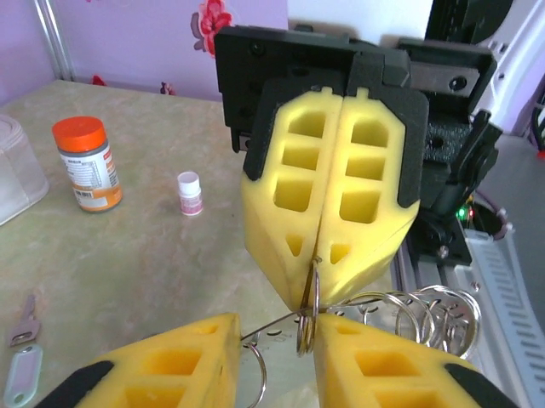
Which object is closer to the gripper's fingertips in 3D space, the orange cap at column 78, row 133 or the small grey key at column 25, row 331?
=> The small grey key.
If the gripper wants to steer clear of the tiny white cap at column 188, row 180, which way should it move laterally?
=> Right.
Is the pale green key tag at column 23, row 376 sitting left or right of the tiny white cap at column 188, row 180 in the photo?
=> Left.
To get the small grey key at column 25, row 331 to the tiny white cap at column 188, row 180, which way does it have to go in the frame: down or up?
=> Up.
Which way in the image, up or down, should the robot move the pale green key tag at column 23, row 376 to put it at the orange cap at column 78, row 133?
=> Up.
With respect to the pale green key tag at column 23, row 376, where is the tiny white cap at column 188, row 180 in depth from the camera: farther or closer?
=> Farther.
